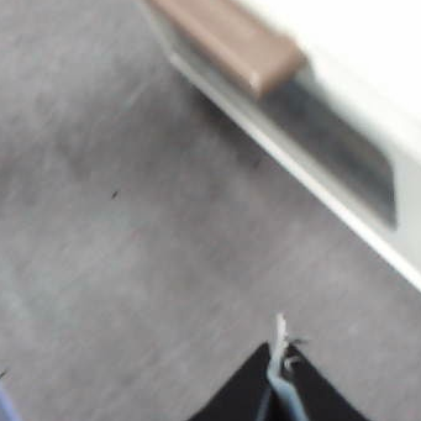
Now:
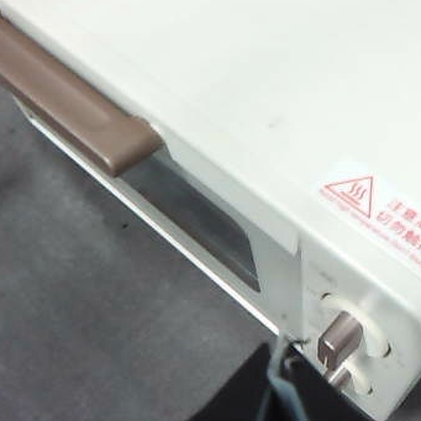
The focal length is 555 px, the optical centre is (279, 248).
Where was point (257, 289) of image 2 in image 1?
[394, 226]
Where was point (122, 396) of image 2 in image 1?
[253, 329]
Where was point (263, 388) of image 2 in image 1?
on the gripper
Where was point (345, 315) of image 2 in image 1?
out of view
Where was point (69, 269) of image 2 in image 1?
[205, 206]
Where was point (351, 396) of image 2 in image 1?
out of view
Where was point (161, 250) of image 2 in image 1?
[292, 188]
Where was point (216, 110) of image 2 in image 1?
[366, 21]
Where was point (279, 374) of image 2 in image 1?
on the gripper
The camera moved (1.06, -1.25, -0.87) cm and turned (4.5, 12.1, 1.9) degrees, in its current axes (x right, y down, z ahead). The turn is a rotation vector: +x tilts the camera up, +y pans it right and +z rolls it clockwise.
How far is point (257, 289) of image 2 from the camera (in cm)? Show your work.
Match in image 1: (394, 226)
Lens distortion: small
Corrected for the turn = (394, 226) rotated by (-4.5, -12.1, -1.9) degrees = (275, 268)
Shift in y = 268 - 289 = -21 px
Pixels from centre = 268 - 248 = 20 px
Depth = (focal length * move down - pixels from centre * move ahead) / shift = (555 * (-1.25) - 20 * (-0.87)) / (-21) = (-693.75 - (-17.4)) / (-21) = -676.35 / (-21) = 32.2 cm
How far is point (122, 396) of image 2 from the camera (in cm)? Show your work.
Match in image 1: (253, 329)
Lens distortion: small
Corrected for the turn = (253, 329) rotated by (-4.5, -12.1, -1.9) degrees = (135, 381)
Shift in y = 381 - 396 = -15 px
Pixels from centre = 381 - 248 = 133 px
Depth = (focal length * move down - pixels from centre * move ahead) / shift = (555 * (-1.25) - 133 * (-0.87)) / (-15) = (-693.75 - (-115.71)) / (-15) = -578.04 / (-15) = 38.5 cm
